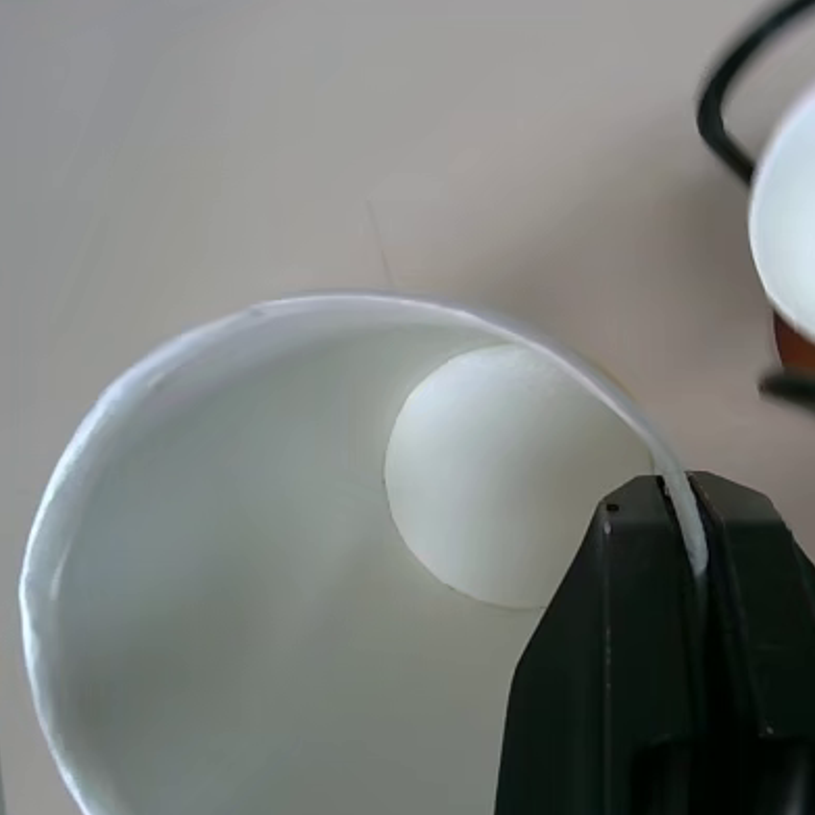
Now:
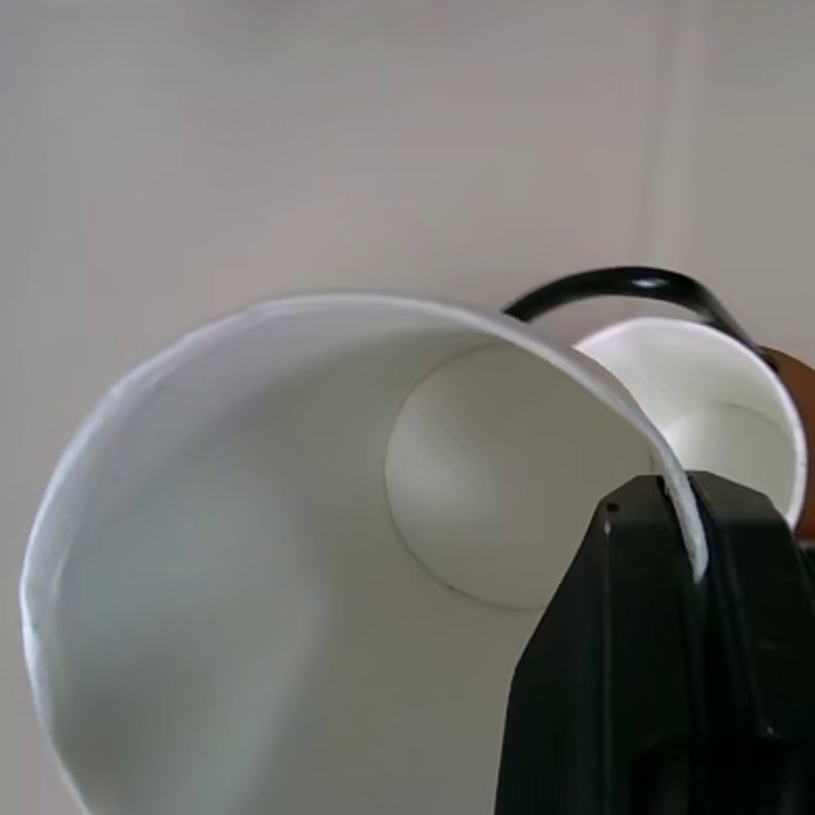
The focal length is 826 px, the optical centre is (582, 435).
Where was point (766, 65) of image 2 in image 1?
out of view
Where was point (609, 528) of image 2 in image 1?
on the gripper
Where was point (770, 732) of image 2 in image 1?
on the gripper
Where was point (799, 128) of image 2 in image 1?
out of view
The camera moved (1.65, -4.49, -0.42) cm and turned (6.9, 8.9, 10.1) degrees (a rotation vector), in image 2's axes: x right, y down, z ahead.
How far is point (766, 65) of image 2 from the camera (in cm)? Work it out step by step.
In image 1: out of view, so can't triangulate
Estimated depth ~ 29.3 cm
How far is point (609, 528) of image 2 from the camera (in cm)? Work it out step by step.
In image 1: it moves with the camera, so can't triangulate
Estimated depth ~ 7.6 cm
